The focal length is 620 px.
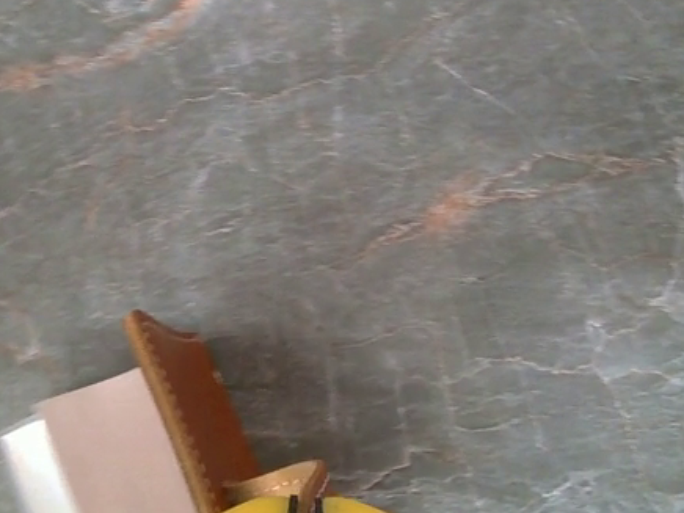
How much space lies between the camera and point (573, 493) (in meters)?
0.17

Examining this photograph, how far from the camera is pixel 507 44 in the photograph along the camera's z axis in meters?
0.18

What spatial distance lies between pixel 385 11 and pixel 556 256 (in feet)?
0.29

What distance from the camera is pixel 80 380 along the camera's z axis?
0.692ft

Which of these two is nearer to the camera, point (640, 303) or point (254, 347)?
point (640, 303)

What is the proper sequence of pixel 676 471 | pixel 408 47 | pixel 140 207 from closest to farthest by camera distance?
pixel 676 471 < pixel 408 47 < pixel 140 207

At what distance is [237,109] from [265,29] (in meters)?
0.03

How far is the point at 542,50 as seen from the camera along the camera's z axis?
179mm

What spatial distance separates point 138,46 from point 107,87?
0.02m

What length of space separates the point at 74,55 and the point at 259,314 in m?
0.12

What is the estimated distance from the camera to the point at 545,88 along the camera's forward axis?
0.18 metres

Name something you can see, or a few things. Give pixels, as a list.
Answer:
- cover (185, 405)

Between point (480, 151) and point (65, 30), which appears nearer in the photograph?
point (480, 151)

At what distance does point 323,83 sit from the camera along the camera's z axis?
19.5 cm

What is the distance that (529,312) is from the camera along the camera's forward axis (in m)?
0.18

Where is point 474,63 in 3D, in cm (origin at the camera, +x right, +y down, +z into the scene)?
(3.8, -5.6, 18.4)

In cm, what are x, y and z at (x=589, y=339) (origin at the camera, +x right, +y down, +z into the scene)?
(6.8, 2.3, 17.2)

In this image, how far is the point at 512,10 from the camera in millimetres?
182
